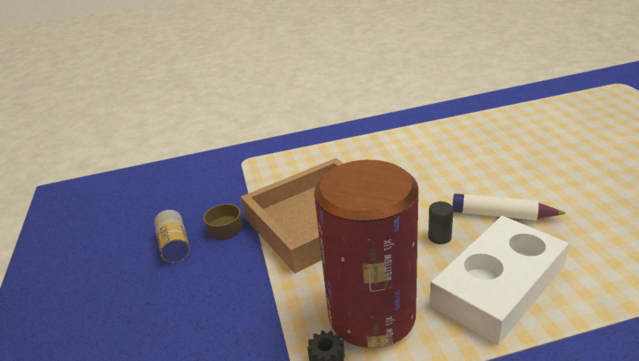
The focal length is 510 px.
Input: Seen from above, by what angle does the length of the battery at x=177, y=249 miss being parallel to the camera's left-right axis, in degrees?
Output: 68°
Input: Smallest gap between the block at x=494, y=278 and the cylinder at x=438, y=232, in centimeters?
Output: 2.9 cm
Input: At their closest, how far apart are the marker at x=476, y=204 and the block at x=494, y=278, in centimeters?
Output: 2.5 cm
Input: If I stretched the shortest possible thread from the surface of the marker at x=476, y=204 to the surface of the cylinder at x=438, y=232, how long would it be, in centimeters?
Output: 2.5 cm
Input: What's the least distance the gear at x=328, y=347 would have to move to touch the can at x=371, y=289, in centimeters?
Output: 0.6 cm
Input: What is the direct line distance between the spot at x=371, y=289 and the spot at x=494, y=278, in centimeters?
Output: 10.7 cm
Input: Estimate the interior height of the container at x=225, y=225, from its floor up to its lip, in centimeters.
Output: 1.3 cm
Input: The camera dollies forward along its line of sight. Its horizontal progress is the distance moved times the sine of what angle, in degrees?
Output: 57°
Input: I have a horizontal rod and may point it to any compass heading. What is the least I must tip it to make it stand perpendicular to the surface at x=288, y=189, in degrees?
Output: 0°
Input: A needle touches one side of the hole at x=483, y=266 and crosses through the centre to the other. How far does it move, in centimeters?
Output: 2.9 cm
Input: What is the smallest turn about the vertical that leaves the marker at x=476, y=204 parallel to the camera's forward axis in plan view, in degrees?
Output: 70°
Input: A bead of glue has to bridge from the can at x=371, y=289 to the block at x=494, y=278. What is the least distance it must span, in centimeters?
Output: 1.3 cm
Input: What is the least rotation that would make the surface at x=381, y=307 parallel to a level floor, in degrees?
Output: 90°
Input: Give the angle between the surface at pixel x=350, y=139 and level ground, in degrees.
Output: 4°
